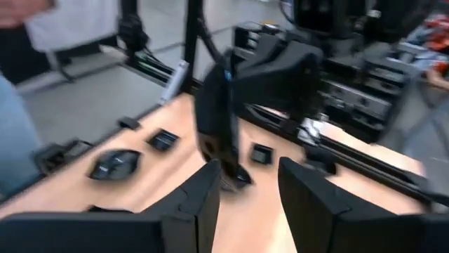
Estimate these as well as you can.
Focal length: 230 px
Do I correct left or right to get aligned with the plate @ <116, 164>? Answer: left
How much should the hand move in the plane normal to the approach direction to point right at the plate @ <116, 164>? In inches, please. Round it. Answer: 9 to the left, 7 down
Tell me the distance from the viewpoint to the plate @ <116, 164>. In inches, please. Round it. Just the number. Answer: 18
